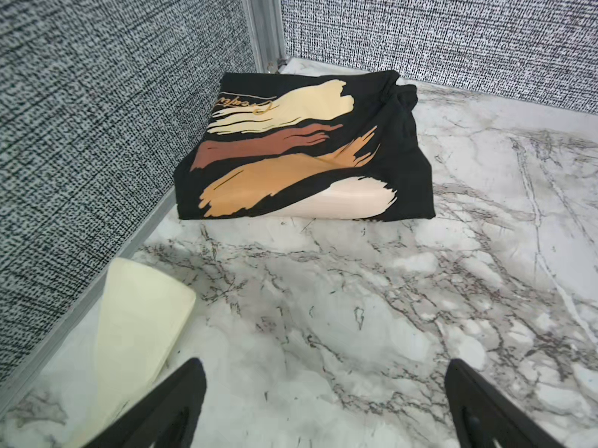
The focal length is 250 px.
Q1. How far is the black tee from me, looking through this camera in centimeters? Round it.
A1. ~29cm

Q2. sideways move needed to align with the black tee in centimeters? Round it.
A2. left 2cm

